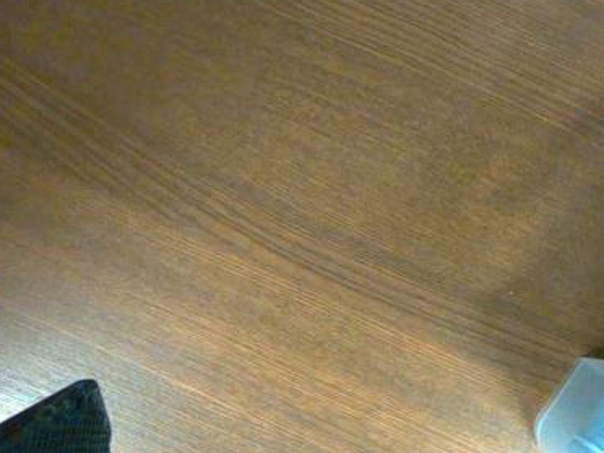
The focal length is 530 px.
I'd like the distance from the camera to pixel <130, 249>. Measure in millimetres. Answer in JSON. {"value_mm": 388}
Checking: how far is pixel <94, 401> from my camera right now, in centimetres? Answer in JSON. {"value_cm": 9.8}
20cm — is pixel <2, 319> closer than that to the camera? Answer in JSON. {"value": false}
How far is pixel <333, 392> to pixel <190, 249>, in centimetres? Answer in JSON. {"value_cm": 14.1}
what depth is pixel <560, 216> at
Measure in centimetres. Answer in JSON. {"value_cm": 35.5}
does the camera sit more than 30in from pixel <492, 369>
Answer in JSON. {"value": false}
